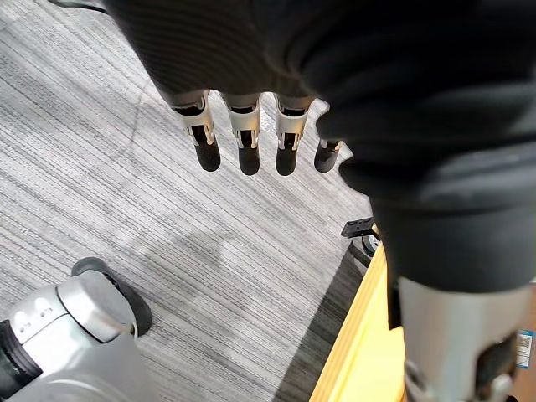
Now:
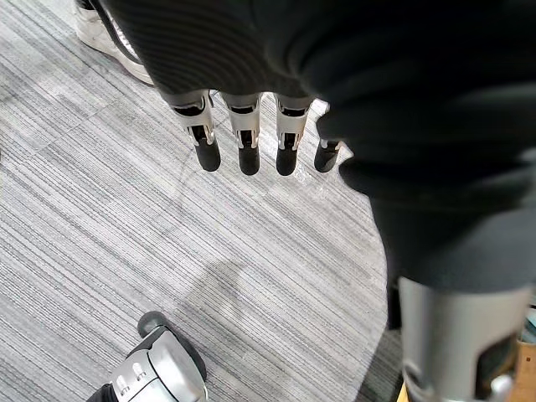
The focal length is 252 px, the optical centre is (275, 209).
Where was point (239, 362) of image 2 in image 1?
[189, 306]
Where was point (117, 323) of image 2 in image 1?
[47, 270]
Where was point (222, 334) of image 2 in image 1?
[170, 280]
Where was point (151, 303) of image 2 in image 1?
[86, 250]
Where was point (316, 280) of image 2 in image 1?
[272, 228]
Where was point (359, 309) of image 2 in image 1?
[313, 255]
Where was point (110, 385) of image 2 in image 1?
[8, 322]
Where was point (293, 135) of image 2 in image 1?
on the gripper
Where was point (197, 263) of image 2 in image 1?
[139, 208]
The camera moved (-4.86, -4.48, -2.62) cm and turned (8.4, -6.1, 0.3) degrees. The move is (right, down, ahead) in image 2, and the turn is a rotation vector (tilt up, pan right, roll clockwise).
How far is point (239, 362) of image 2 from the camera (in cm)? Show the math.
Match in image 1: (189, 306)
Lens distortion: small
Corrected for the turn = (189, 306) rotated by (-8.4, 6.1, -0.3) degrees = (214, 348)
Disparity in x = 214 - 239 = -25 px
Pixels from centre = 214 - 275 = -61 px
Depth = (focal length * move right - pixels from centre * move ahead) / disparity = (252 * (-4.86) - (-61) * (-2.62)) / (-25) = (-1224.72 - 159.82) / (-25) = -1384.54 / (-25) = 55.4 cm
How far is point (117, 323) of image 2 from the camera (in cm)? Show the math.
Match in image 1: (47, 270)
Lens distortion: small
Corrected for the turn = (47, 270) rotated by (-8.4, 6.1, -0.3) degrees = (83, 305)
Disparity in x = 83 - 117 = -34 px
Pixels from centre = 83 - 275 = -192 px
Depth = (focal length * move right - pixels from centre * move ahead) / disparity = (252 * (-4.86) - (-192) * (-2.62)) / (-34) = (-1224.72 - 503.04) / (-34) = -1727.76 / (-34) = 50.8 cm
